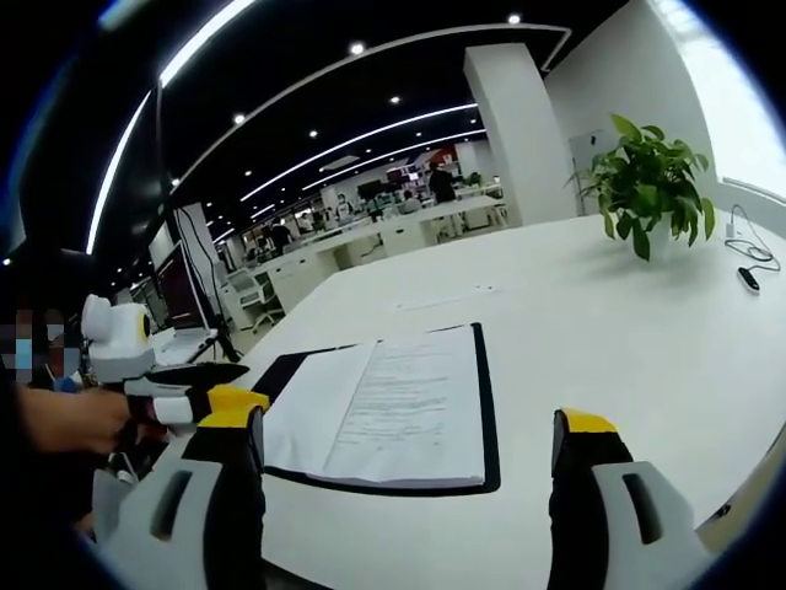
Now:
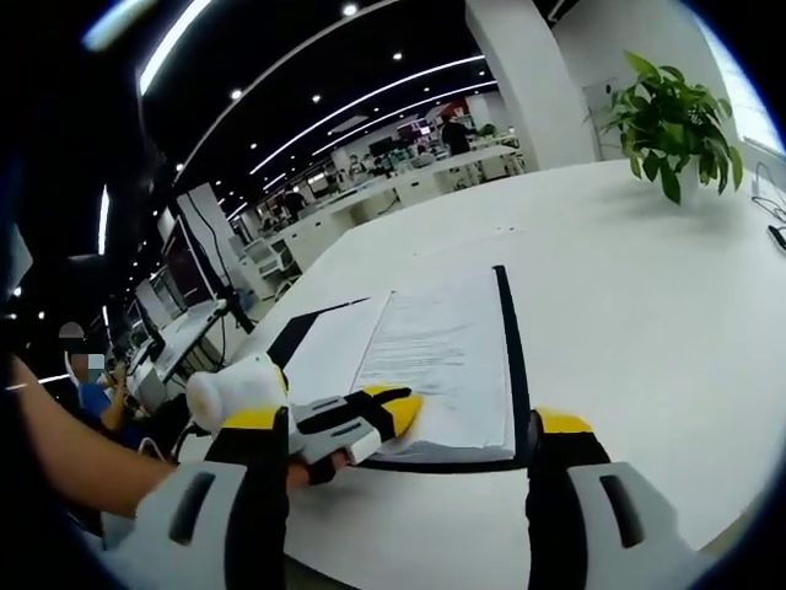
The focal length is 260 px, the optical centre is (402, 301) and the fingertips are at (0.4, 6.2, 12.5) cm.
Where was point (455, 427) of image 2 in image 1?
[435, 460]
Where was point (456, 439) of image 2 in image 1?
[434, 470]
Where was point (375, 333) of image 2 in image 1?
[362, 378]
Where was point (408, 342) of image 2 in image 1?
[393, 387]
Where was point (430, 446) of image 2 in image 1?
[411, 476]
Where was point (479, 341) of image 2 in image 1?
[457, 390]
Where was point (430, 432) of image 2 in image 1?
[412, 464]
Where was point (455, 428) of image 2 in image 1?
[434, 461]
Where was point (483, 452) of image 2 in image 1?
[458, 480]
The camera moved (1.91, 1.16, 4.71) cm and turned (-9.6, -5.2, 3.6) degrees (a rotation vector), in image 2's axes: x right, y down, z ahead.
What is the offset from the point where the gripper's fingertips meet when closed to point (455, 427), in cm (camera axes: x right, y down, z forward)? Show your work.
Same point in image 1: (435, 460)
Lens distortion: too large to triangulate
Estimated depth ≈ 20.3 cm
Right of the camera ≈ 4.6 cm
Down from the camera ≈ 10.8 cm
From the fingertips = (right, down, depth) - fingertips = (4.6, 10.8, 20.3) - (0.4, 6.2, 12.5) = (4.2, 4.6, 7.8) cm
Would the fingertips close on that exact spot? no
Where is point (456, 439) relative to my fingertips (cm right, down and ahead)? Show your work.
Same point in image 1: (434, 470)
Lens distortion: too large to triangulate
Estimated depth ≈ 19.2 cm
Right of the camera ≈ 4.4 cm
Down from the camera ≈ 11.4 cm
From the fingertips = (right, down, depth) - fingertips = (4.4, 11.4, 19.2) - (0.4, 6.2, 12.5) = (4.0, 5.2, 6.7) cm
Would the fingertips close on that exact spot? no
